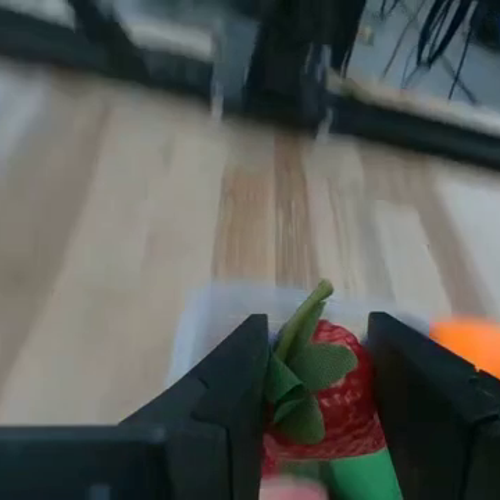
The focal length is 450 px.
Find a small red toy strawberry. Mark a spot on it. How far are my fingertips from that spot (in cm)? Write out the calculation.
Where the fingertips would meet: pixel (319, 329), depth ≈ 10.9 cm
Small red toy strawberry: pixel (324, 428), depth ≈ 9.0 cm
Ahead = object depth − fingertip depth = 9.0 − 10.9 = -1.9 cm
Right of the fingertips ≈ -0.1 cm
Down from the fingertips ≈ 1.7 cm
Straight-line distance = √(ahead² + right² + down²) = √((-1.9)² + (-0.1)² + 1.7²) = 2.6 cm
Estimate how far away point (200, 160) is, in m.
0.380
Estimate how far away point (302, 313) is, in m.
0.096
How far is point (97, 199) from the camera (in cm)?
31.4
